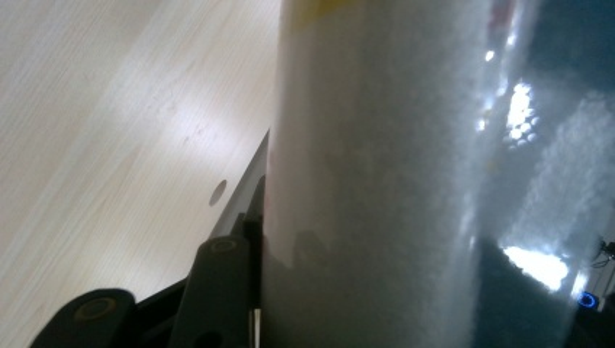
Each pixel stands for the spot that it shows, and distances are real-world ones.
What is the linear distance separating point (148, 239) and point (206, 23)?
26.6 centimetres

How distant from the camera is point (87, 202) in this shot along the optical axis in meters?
0.251

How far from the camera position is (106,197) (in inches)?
10.65

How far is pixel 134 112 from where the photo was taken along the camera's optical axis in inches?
9.78

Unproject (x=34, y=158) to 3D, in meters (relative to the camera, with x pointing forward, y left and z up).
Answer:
(0.187, 0.163, 0.009)

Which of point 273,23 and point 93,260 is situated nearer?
point 93,260

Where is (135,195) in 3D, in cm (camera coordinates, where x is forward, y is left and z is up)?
(31.2, 17.0, -2.1)

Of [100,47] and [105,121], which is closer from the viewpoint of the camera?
[100,47]

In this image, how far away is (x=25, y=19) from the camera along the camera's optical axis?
0.484ft

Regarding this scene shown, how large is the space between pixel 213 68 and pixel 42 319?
279 mm

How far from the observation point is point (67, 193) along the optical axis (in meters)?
0.227

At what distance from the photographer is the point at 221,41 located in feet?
1.038

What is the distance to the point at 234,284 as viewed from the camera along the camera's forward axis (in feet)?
0.213

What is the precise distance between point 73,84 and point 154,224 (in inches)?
9.09

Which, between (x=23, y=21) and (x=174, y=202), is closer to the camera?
(x=23, y=21)

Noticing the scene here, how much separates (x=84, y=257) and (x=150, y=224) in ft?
0.293

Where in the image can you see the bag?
(377, 174)

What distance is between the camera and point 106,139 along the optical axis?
0.236m
